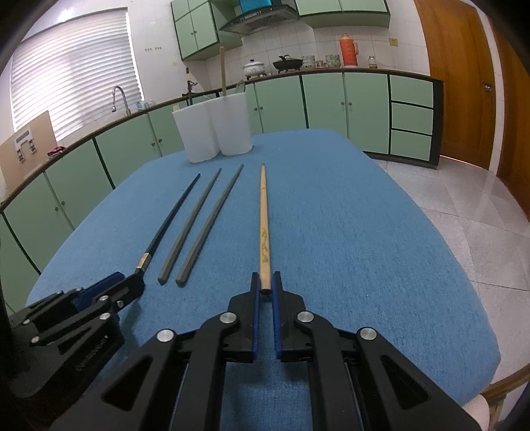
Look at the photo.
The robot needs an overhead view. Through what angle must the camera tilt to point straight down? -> around 57°
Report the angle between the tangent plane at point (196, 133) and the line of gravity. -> around 6°
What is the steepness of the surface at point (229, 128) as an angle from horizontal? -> around 86°
